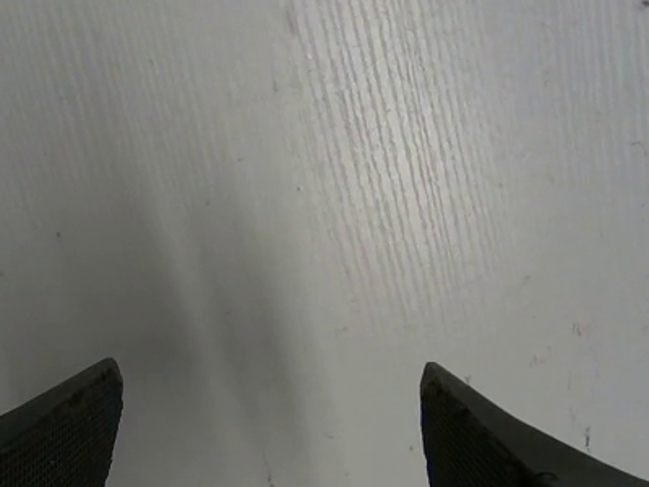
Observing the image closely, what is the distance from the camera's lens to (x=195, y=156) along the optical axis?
0.807 ft

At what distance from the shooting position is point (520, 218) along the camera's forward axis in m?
0.261

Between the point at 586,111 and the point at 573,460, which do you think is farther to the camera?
the point at 586,111

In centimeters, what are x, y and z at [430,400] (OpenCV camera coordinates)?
(2.4, 3.5, 14.1)

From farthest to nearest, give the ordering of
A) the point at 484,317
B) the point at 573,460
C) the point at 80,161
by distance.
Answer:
the point at 484,317, the point at 80,161, the point at 573,460

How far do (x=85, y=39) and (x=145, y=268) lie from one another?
0.087 metres

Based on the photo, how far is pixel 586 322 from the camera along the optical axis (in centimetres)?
27.0

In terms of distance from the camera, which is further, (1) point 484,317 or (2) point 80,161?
(1) point 484,317

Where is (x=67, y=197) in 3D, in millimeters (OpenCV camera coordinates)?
(-99, -18, 243)

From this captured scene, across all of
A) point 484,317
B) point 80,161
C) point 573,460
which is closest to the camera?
point 573,460

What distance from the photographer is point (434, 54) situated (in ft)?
0.819

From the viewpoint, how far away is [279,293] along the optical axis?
0.256 m

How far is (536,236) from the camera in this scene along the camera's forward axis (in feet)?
0.862

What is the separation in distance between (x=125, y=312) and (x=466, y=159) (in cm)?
14.8

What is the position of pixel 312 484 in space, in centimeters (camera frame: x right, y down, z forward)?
(-0.5, 10.5, 26.8)

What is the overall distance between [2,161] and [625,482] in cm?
23.4

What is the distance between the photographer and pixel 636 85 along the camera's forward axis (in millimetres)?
258

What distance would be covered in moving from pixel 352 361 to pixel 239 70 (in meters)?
0.123

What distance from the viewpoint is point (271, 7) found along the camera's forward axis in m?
0.242

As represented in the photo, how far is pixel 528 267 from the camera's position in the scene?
0.264 metres

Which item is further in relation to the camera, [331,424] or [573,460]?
[331,424]

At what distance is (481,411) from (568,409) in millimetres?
182

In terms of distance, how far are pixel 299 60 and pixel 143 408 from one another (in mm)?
152
